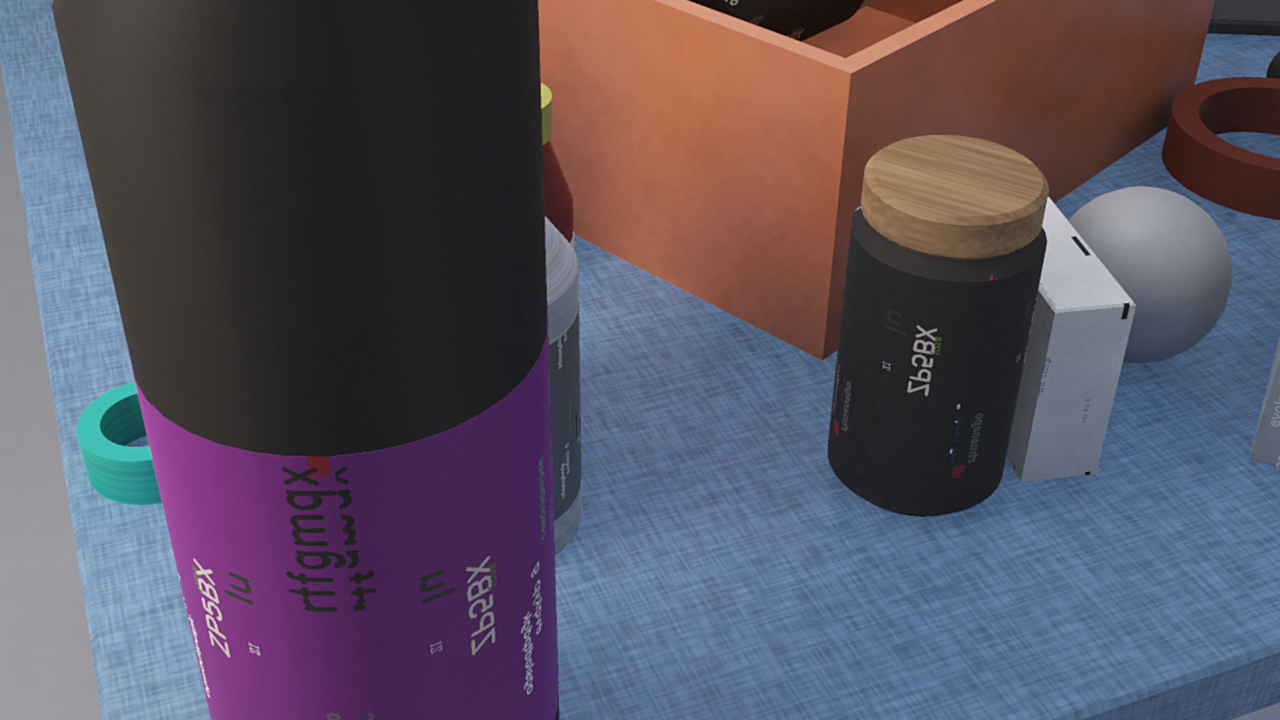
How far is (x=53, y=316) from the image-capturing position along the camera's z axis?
1.990 ft

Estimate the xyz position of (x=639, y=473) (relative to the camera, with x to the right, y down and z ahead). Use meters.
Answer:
(0.000, 0.040, 0.531)

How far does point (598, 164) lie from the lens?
63.1 centimetres

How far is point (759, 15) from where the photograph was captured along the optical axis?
75.4 centimetres

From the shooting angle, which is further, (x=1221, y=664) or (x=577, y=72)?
(x=577, y=72)

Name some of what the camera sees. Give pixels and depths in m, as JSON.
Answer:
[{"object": "ball", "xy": [1160, 266], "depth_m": 0.544}]

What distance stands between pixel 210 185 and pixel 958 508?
1.034ft

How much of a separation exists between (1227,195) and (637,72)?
0.284 m

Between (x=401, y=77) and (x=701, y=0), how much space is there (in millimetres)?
526

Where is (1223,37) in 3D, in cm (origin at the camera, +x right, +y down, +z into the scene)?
(32.4, -17.9, 84.4)

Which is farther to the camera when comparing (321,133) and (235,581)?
(235,581)

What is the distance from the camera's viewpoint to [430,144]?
0.263 meters

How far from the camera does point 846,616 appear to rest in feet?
1.559

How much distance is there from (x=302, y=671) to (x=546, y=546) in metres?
0.061

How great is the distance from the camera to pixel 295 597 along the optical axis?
1.030ft

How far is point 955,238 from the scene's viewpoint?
0.447 meters

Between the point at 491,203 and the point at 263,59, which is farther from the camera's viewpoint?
the point at 491,203

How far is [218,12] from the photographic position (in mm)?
246
